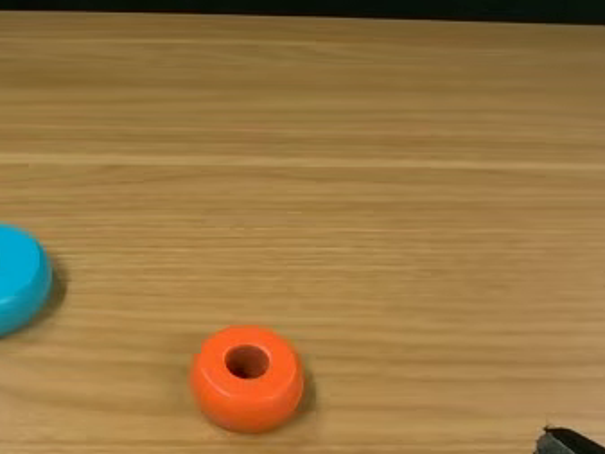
- Length of the straight line joining point x=460, y=352 and point x=482, y=212 (mm)? A rough figure will do.
- They're about 112 mm apart.
- Is the distance from the camera to point x=415, y=401 greater than the distance to point x=374, y=70?
- Nope.
- What's nearer the camera in this picture, point x=26, y=149 or point x=460, y=352?
- Point x=460, y=352, it seems.
